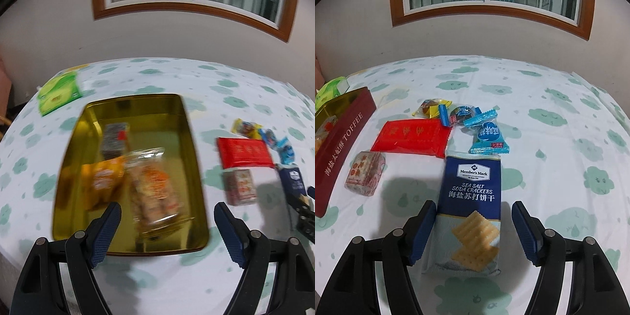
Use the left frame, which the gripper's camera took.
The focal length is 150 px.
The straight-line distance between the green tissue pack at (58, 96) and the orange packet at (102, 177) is 29.6 centimeters.
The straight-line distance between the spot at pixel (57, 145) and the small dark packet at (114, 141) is 14.7 centimeters.
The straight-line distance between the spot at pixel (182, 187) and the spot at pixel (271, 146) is 20.9 centimeters.
